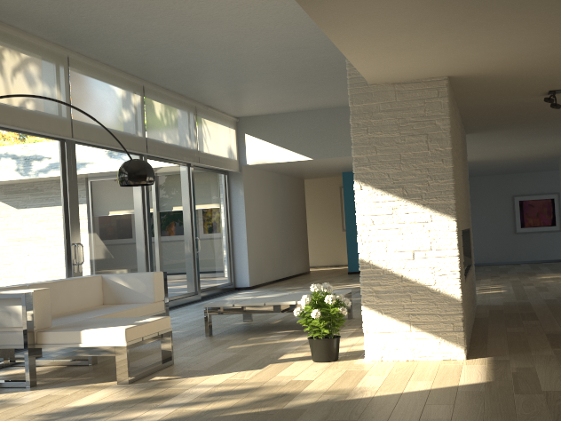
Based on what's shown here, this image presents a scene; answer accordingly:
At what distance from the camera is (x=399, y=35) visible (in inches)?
166

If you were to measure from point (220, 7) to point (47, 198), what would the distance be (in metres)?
2.61

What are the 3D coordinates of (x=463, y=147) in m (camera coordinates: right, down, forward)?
(1.82, -0.62, 7.86)

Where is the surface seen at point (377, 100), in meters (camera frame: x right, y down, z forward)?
(0.68, -0.77, 5.56)

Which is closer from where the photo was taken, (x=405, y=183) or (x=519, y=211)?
(x=405, y=183)

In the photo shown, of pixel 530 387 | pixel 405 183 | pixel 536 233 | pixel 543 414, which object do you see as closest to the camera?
pixel 543 414

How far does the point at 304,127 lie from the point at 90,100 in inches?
215

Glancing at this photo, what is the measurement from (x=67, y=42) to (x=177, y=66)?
172 centimetres

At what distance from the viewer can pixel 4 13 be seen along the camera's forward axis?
277 inches

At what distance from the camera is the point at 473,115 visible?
24.7ft

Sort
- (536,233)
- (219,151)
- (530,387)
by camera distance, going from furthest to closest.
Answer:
(536,233), (219,151), (530,387)

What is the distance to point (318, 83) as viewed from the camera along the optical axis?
1119 cm

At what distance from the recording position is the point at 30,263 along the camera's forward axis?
759cm

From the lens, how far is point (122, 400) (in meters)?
4.69

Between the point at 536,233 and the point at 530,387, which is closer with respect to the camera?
the point at 530,387

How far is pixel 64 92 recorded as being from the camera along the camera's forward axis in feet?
27.2

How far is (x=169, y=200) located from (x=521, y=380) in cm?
735

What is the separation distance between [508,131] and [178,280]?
5.07 m

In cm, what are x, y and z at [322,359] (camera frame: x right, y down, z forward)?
(30, 106, 562)

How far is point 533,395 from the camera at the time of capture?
4.17 metres

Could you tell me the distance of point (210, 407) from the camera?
435 cm

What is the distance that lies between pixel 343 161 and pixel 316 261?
278 inches
